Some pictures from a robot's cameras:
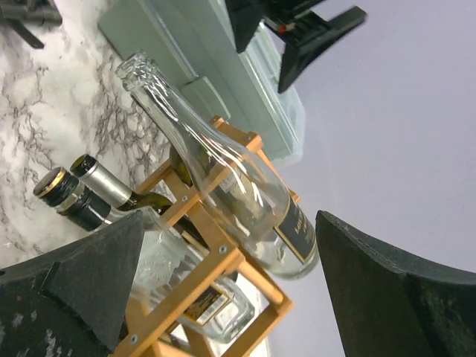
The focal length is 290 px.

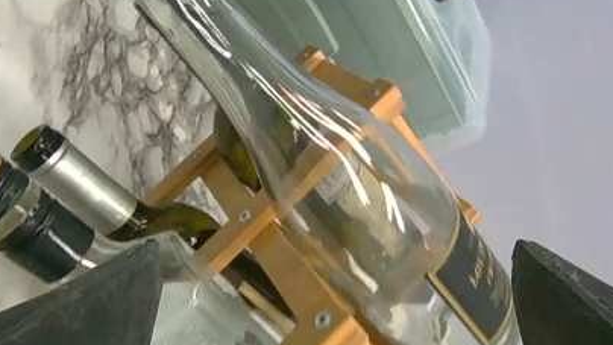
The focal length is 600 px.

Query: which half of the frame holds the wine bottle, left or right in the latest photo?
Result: left
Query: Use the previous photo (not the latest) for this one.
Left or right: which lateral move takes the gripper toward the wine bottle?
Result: left
